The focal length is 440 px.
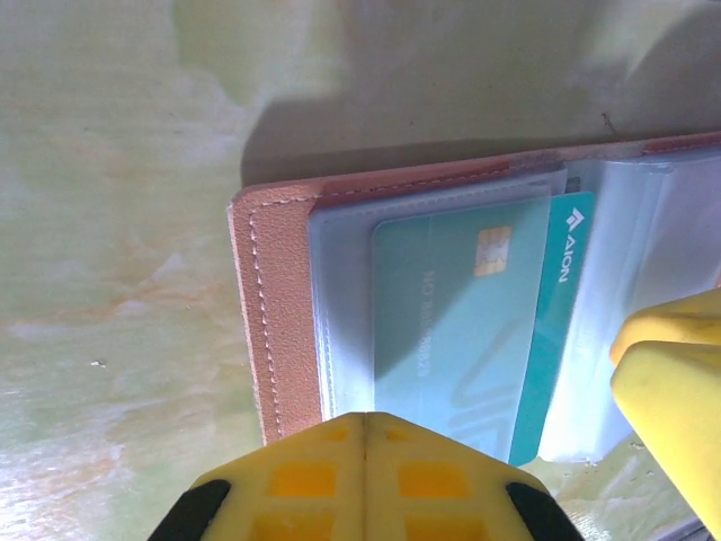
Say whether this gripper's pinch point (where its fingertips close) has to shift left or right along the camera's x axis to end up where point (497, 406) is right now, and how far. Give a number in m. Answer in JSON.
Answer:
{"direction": "right", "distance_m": 0.036}

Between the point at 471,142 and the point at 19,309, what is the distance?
0.293 feet

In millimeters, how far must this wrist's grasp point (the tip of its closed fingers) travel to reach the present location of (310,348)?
17

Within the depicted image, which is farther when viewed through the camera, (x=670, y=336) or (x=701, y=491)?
(x=670, y=336)

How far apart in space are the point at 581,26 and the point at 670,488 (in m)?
0.244

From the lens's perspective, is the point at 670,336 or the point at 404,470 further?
the point at 670,336

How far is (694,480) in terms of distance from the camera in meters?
0.082

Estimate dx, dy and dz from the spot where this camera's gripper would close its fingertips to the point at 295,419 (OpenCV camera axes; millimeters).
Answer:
(-16, 5, 8)

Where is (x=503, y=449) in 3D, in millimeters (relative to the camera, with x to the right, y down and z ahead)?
(42, 53, 130)

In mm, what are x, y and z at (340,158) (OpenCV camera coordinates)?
(-4, -21, 84)

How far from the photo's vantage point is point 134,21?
0.207 ft

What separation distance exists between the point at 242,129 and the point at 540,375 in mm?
100

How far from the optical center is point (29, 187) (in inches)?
2.61

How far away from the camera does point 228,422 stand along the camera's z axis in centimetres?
9.9

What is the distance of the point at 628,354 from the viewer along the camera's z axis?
0.315 ft

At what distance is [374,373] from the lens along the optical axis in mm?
101

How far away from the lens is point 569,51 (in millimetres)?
94

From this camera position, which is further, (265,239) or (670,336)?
(670,336)

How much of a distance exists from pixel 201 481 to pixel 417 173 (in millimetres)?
66

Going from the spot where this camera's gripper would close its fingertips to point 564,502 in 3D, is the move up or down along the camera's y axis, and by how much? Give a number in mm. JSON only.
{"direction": "down", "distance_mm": 68}

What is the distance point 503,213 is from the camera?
0.094m

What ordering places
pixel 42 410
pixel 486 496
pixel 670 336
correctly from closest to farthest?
pixel 486 496
pixel 42 410
pixel 670 336

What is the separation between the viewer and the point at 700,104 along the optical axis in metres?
0.118

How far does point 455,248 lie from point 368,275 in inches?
0.77

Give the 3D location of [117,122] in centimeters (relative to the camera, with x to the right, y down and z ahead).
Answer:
(-3.7, -2.3, 6.7)

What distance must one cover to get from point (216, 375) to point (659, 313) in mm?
105

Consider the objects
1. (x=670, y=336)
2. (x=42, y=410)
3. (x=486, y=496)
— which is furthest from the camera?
(x=670, y=336)
